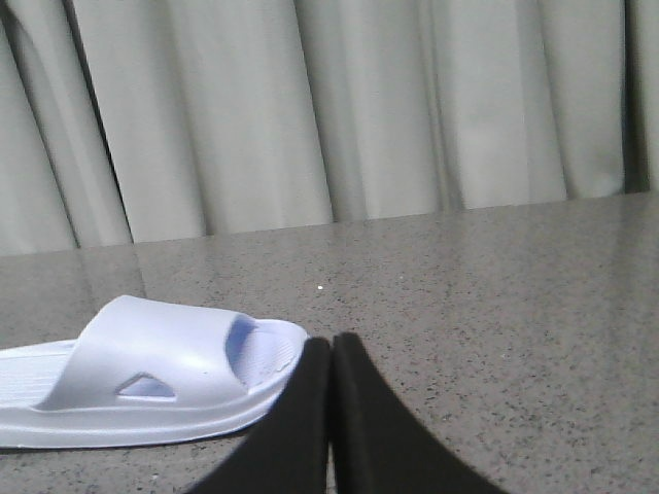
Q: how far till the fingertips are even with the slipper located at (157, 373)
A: 12.9 cm.
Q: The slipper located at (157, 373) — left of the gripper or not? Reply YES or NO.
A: YES.
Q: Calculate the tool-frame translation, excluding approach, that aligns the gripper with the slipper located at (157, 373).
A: 9.2 cm to the left and 9.1 cm down.
